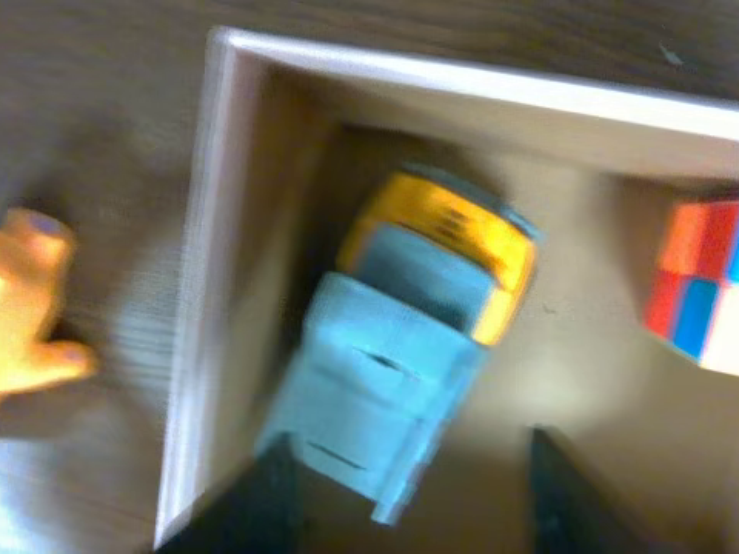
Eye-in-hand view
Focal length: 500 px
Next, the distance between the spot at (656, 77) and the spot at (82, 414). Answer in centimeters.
Approximately 29.1 centimeters.

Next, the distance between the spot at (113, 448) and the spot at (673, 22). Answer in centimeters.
Approximately 30.3 centimeters.

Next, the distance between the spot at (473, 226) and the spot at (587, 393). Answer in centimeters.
Approximately 9.8 centimeters.

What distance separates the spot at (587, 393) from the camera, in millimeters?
Approximately 200 millimeters.

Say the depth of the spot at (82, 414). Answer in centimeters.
Approximately 24.6 centimeters.

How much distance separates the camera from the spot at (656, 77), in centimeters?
Approximately 18.1 centimeters.

